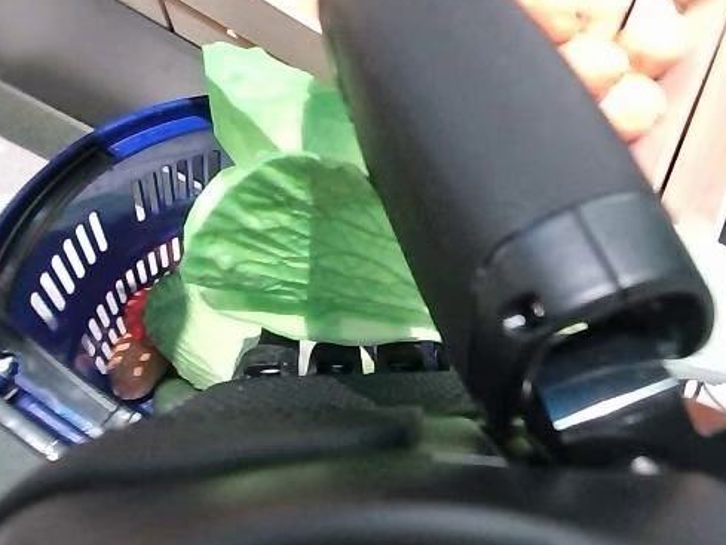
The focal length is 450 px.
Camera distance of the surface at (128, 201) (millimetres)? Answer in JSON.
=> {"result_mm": 385}
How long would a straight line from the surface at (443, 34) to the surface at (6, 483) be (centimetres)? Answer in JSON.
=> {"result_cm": 64.0}
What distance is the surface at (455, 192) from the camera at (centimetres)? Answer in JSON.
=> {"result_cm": 5.6}
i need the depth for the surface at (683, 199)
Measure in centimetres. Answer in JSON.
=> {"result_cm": 34.4}
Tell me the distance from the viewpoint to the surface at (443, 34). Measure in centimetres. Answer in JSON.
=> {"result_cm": 6.2}
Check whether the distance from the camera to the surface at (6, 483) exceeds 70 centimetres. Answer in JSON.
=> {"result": false}
